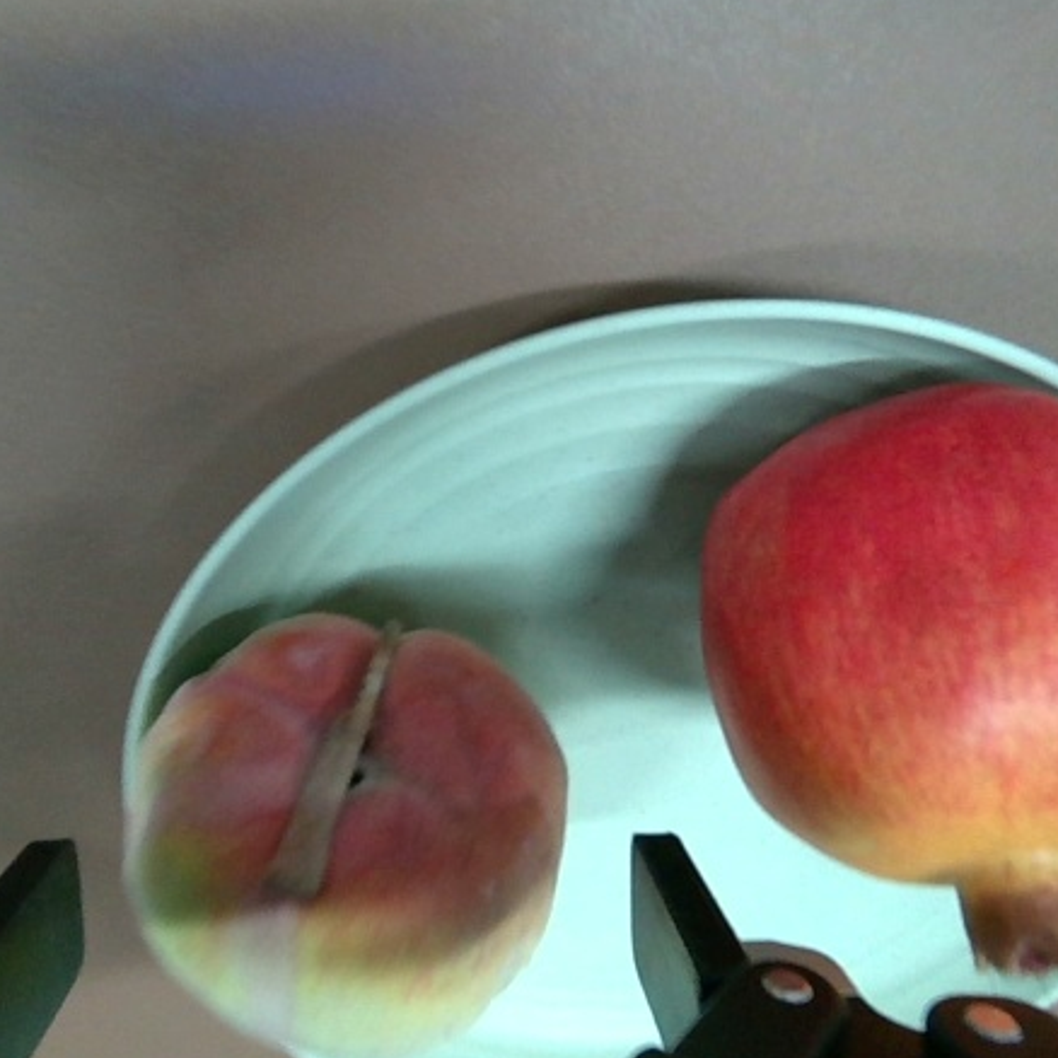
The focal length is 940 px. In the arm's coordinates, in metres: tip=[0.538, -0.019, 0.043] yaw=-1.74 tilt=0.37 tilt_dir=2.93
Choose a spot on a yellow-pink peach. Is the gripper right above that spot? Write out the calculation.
Yellow-pink peach: at (346, 829)
Spot straight below the gripper: (357, 856)
Offset right in the picture ≈ 0.000 m
Offset up in the picture ≈ 0.020 m
Picture right, in the arm's axes = (cos(yaw), sin(yaw)) = (cos(-1.74), sin(-1.74)) = (-0.168, -0.986)
Picture up, in the arm's axes = (-sin(yaw), cos(yaw)) = (0.986, -0.168)
Move = offset right × picture right + offset up × picture up = 0.000 × (-0.168, -0.986) + 0.020 × (0.986, -0.168) = (0.020, -0.003) m
Goal = tip + move = (0.538, -0.019) + (0.020, -0.003) = (0.558, -0.022) m
Length of the move = √(0.020² + (-0.003)²) = 0.02022 m
Lined up (within 0.02 m)? 0.02022 ≥ 0.02, so no
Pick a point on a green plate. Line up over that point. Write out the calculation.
Green plate: at (510, 489)
Spot straight below the gripper: (357, 856)
Offset right in the picture ≈ 0.028 m
Offset up in the picture ≈ 0.049 m
Picture right, in the arm's axes = (cos(yaw), sin(yaw)) = (cos(-1.74), sin(-1.74)) = (-0.168, -0.986)
Picture up, in the arm's axes = (-sin(yaw), cos(yaw)) = (0.986, -0.168)
Move = offset right × picture right + offset up × picture up = 0.028 × (-0.168, -0.986) + 0.049 × (0.986, -0.168) = (0.044, -0.036) m
Goal = tip + move = (0.538, -0.019) + (0.044, -0.036) = (0.582, -0.055) m
Length of the move = √(0.044² + (-0.036)²) = 0.057 m
Lined up already (within 0.02 m)? 0.057 ≥ 0.02, so no
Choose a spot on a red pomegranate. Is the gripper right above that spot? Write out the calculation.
Red pomegranate: at (957, 634)
Spot straight below the gripper: (357, 856)
Offset right in the picture ≈ 0.085 m
Offset up in the picture ≈ 0.054 m
Picture right, in the arm's axes = (cos(yaw), sin(yaw)) = (cos(-1.74), sin(-1.74)) = (-0.168, -0.986)
Picture up, in the arm's axes = (-sin(yaw), cos(yaw)) = (0.986, -0.168)
Move = offset right × picture right + offset up × picture up = 0.085 × (-0.168, -0.986) + 0.054 × (0.986, -0.168) = (0.039, -0.093) m
Goal = tip + move = (0.538, -0.019) + (0.039, -0.093) = (0.577, -0.112) m
Length of the move = √(0.039² + (-0.093)²) = 0.101 m
Lined up (within 0.02 m)? 0.101 ≥ 0.02, so no
